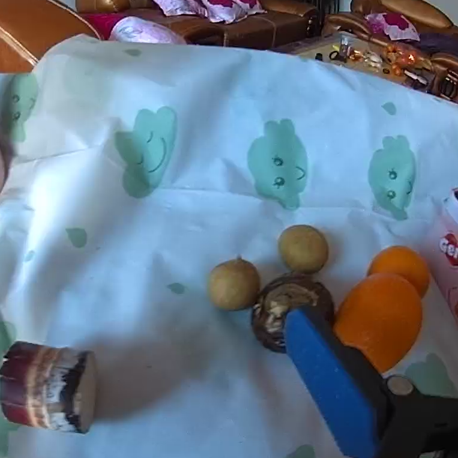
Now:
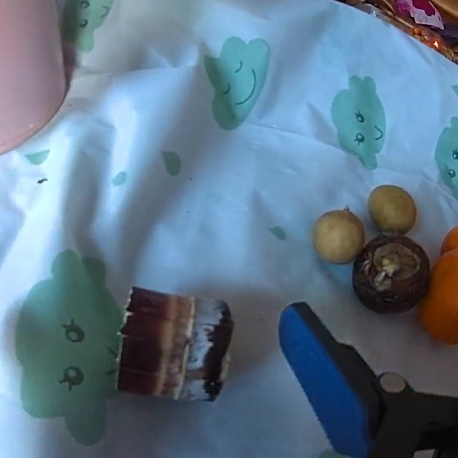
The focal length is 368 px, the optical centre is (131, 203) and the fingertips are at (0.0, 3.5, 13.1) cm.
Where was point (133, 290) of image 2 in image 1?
[15, 343]
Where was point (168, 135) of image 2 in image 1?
[76, 213]
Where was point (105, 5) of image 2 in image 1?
[32, 98]
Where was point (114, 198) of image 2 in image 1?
[25, 272]
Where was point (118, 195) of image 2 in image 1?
[27, 270]
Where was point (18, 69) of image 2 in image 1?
out of view
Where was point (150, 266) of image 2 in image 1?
[54, 325]
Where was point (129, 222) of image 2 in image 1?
[36, 291]
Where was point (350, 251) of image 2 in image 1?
[238, 298]
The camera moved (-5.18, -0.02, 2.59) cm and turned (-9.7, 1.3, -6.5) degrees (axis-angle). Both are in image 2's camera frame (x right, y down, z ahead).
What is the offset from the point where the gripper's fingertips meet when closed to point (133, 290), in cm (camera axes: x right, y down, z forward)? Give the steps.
Match in image 1: (15, 343)
Lens distortion: too large to triangulate
Depth ≈ 10.6 cm
Right of the camera = (x - centre x) * depth / focal length = (133 - 131) * 10.6 / 368 = 0.1 cm
Down from the camera = (y - centre y) * depth / focal length = (290 - 203) * 10.6 / 368 = 2.5 cm
Offset = (right, down, depth) - fingertips = (0.1, 2.5, 10.6) - (0.0, 3.5, 13.1) = (0.1, -1.0, -2.5) cm
Is that point where the fingertips would close? maybe
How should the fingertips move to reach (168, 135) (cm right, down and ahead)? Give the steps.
Match in image 1: (76, 213)
Lens distortion: small
With the camera's turn undone = (76, 213) rotated by (9.7, -1.3, 6.5) degrees = (70, 143)
Disparity in x = 70 - 168 = -98 px
Pixels from centre = 70 - 131 = -61 px
Depth = (focal length * move right - pixels from centre * move ahead) / disparity = (368 * (-5.18) - (-61) * 2.59) / (-98) = (-1906.24 - (-157.99)) / (-98) = -1748.25 / (-98) = 17.8 cm
Right of the camera = (x - centre x) * depth / focal length = (168 - 131) * 17.8 / 368 = 1.8 cm
Down from the camera = (y - centre y) * depth / focal length = (135 - 203) * 17.8 / 368 = -3.3 cm
Offset = (right, down, depth) - fingertips = (1.8, -3.3, 17.8) - (0.0, 3.5, 13.1) = (1.8, -6.8, 4.7) cm
Is that point where the fingertips would close? no
